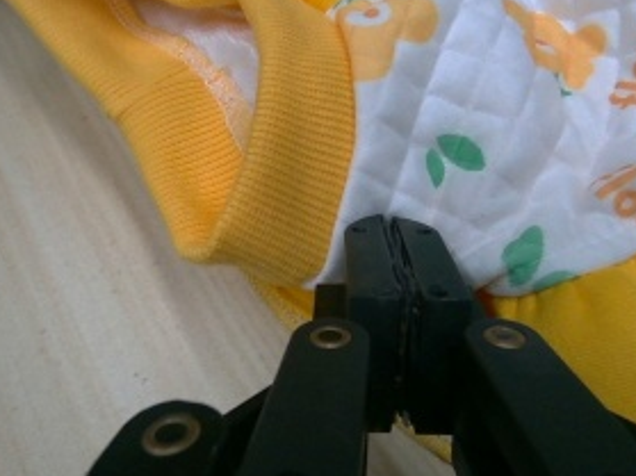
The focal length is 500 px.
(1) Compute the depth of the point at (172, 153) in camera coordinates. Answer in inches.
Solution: 3.7 in
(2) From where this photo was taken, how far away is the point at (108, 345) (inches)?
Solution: 4.7 in
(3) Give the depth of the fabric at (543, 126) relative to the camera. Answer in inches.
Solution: 3.6 in
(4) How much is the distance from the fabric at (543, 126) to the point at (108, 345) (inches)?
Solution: 4.2 in
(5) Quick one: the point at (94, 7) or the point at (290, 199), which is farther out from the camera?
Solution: the point at (94, 7)
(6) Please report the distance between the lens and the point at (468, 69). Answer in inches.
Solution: 3.5 in
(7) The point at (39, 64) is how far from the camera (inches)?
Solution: 6.3 in
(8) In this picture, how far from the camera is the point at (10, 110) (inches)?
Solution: 6.0 in
